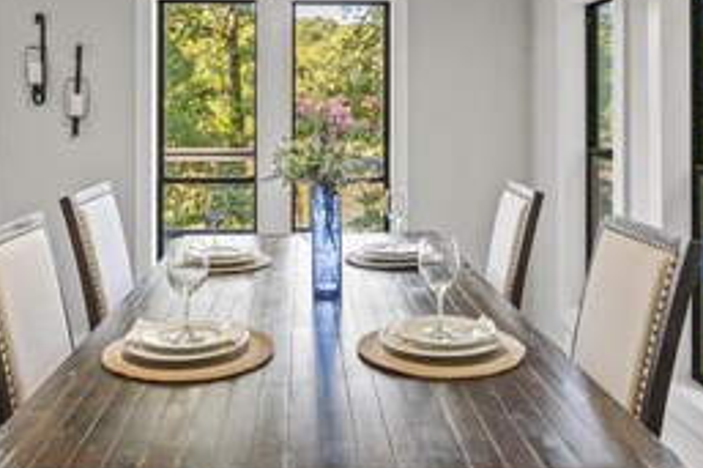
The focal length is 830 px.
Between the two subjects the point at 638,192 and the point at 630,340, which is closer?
the point at 630,340

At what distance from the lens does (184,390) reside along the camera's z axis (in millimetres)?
1699

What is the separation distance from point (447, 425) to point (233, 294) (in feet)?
3.67

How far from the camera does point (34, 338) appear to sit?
2.04 m

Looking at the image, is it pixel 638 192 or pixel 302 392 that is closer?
pixel 302 392

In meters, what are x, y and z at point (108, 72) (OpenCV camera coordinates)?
(-1.33, -0.89, 4.44)

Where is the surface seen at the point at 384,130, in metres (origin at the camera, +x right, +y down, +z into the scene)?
(0.18, -0.60, 4.68)

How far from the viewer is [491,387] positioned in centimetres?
172

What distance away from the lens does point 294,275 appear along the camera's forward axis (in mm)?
2754

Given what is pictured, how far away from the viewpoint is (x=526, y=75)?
15.2ft

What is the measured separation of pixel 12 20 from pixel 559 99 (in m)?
2.94

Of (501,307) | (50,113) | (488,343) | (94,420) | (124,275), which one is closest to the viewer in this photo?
(94,420)

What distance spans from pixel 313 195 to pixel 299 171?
0.09m

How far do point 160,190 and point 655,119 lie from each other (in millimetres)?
2722

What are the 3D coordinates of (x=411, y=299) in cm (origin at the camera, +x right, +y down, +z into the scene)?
(17, 17, 241)

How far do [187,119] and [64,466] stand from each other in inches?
135

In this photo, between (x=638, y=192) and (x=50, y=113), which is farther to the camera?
(x=50, y=113)

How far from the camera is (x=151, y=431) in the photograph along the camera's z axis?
4.93 ft

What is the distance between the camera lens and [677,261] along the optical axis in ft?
5.95

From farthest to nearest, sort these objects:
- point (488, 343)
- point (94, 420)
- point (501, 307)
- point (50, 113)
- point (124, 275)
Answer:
point (50, 113) > point (124, 275) > point (501, 307) > point (488, 343) > point (94, 420)

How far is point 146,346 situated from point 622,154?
2.19 metres

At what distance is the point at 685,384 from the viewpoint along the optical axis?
120 inches

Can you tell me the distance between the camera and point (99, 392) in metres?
1.68
